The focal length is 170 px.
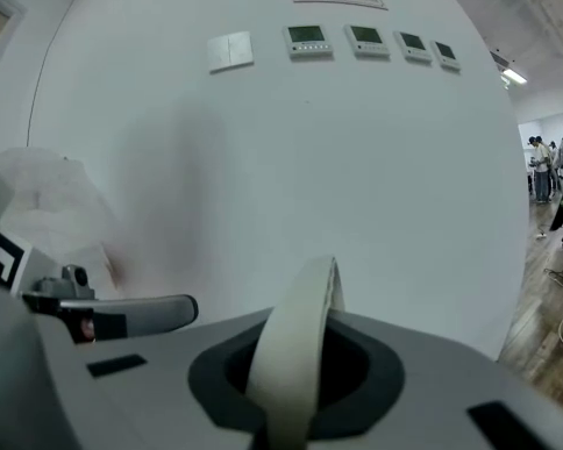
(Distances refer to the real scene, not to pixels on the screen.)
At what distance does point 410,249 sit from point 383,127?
0.242 m

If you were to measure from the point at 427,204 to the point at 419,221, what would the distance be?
0.041 metres

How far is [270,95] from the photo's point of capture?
0.261 metres

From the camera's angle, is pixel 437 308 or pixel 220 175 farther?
pixel 437 308

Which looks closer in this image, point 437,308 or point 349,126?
point 349,126

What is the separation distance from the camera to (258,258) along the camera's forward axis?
11.52 inches

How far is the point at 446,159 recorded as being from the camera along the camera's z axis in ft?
0.882

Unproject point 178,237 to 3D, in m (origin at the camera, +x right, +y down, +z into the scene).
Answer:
(-0.181, 0.023, 0.288)

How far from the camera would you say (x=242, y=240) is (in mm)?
289

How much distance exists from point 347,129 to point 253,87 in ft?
0.594

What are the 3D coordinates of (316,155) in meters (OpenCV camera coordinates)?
(0.057, -0.116, 0.273)

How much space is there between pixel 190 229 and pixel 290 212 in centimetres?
17.3

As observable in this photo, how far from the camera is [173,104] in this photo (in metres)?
0.260

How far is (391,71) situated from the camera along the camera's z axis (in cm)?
24.8

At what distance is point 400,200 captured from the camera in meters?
0.281

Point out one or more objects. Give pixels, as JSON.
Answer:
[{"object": "pale curved handle", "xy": [291, 358]}]

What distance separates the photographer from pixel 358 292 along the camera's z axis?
30.2cm
